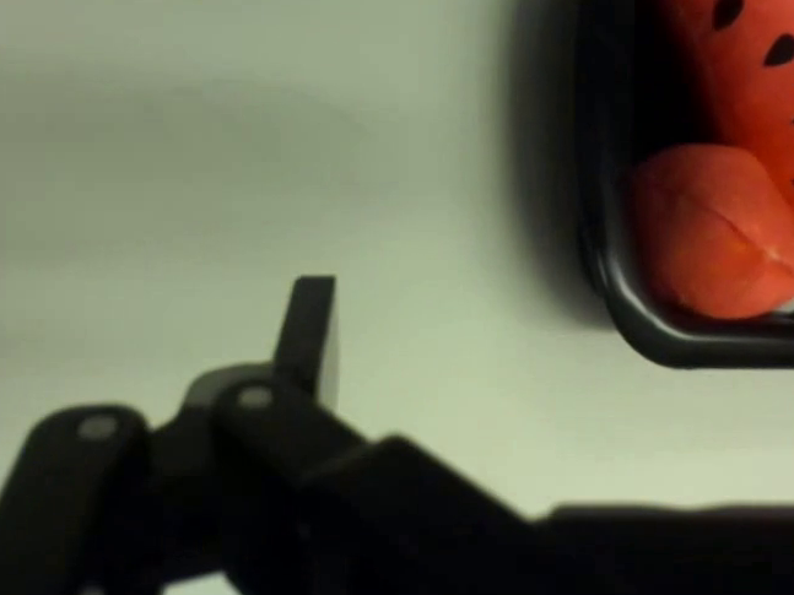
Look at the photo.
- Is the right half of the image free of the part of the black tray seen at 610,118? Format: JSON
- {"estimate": "no"}
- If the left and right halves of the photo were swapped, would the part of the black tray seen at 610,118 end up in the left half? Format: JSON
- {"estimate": "yes"}
